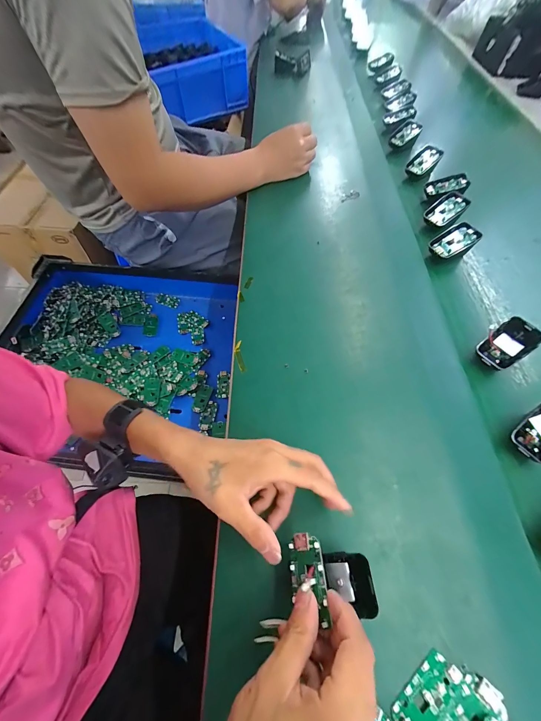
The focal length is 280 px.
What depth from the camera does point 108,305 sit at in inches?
27.68

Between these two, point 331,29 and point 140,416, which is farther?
point 331,29

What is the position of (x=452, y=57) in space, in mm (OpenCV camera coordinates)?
(727, -1218, 1220)

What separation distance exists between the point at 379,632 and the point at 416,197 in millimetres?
692

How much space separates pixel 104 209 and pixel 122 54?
0.968ft

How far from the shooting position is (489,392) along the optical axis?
1.221ft

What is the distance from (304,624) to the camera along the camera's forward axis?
19.5 cm

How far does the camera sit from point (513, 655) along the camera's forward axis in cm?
22.6

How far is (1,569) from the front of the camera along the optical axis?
266 mm

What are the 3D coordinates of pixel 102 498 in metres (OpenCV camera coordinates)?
(-0.264, 0.215, 0.421)

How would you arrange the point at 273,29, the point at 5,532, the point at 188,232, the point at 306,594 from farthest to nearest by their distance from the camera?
1. the point at 273,29
2. the point at 188,232
3. the point at 5,532
4. the point at 306,594

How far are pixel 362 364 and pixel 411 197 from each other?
429 mm

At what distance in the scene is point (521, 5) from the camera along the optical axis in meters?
0.90

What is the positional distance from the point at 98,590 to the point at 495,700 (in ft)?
1.36

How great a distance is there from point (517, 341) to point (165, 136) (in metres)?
0.76

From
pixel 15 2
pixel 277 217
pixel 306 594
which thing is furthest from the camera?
pixel 277 217

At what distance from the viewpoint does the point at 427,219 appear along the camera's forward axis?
0.52m

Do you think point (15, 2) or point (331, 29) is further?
point (331, 29)

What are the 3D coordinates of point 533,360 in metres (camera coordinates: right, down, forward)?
(0.346, 0.001, 0.388)

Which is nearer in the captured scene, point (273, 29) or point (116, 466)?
point (116, 466)

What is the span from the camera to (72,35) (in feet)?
1.09

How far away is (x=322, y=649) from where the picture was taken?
200 mm

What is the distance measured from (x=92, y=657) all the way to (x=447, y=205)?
82.9 centimetres
